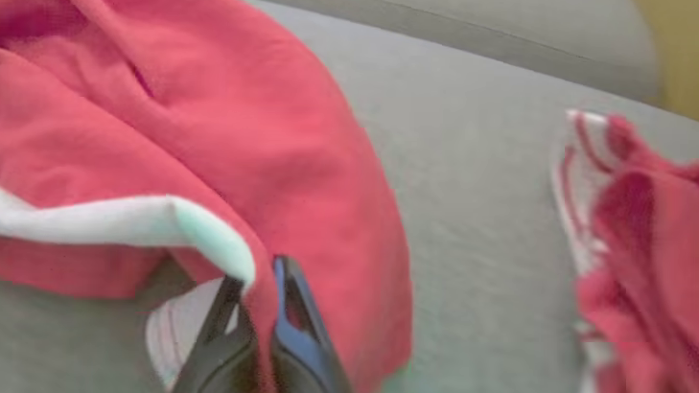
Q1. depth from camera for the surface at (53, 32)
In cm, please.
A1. 15.7 centimeters

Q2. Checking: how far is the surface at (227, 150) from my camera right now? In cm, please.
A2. 12.6 centimeters

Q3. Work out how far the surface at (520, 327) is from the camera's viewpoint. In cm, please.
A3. 17.8 centimeters

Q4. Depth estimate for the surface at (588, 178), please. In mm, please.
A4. 232 millimeters

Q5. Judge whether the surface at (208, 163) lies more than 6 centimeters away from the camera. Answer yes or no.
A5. yes

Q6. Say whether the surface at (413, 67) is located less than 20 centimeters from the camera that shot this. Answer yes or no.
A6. no

